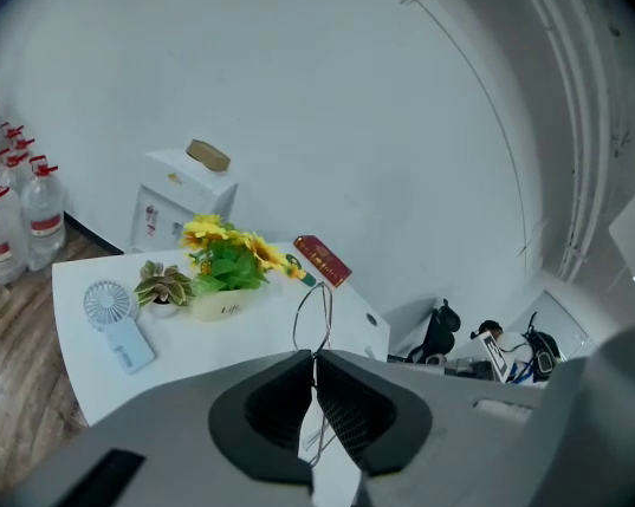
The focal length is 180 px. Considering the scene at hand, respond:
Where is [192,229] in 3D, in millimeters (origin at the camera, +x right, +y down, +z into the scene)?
(-194, -38, 244)

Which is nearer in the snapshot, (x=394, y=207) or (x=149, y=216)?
(x=149, y=216)

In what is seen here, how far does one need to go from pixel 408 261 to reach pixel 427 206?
1.374 feet

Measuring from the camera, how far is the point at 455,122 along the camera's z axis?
766 mm

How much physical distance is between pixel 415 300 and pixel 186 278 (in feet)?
5.646

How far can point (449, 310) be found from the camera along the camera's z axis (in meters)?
1.368

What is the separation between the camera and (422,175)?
2.998 ft

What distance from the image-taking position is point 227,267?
260mm

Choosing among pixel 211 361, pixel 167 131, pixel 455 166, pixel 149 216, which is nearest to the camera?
pixel 211 361

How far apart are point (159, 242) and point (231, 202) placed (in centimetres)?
39.0

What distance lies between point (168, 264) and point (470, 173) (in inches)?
61.81

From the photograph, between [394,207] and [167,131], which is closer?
[167,131]

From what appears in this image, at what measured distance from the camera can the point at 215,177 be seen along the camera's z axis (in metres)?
0.579

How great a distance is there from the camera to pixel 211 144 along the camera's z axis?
68.5 cm

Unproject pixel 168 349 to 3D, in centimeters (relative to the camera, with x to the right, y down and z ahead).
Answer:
(-22.8, 14.5, 20.4)

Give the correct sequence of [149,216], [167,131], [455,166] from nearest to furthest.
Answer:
[149,216], [167,131], [455,166]

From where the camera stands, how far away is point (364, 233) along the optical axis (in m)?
1.051

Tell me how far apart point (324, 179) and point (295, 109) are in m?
0.354

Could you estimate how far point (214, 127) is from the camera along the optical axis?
652 millimetres

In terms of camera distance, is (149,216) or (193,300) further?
(149,216)

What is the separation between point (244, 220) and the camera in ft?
2.935

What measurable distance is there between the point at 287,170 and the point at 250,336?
74.5 cm

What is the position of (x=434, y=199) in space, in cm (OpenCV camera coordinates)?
(74.0, -35.0, 100.1)
